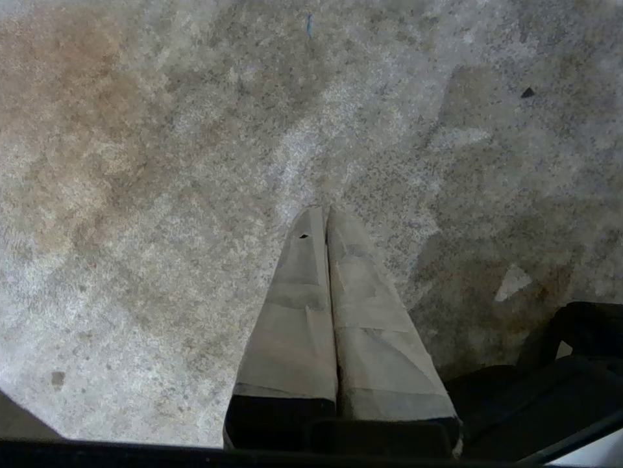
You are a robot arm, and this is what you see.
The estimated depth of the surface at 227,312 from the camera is 51.9 cm.
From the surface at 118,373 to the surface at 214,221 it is 24.5 cm.
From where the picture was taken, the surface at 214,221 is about 49.5 cm away.
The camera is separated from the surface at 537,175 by 49.3 cm.
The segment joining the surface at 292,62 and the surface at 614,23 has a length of 33.8 cm.
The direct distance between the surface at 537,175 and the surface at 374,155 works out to 18.6 cm.
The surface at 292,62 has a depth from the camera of 46.1 cm.
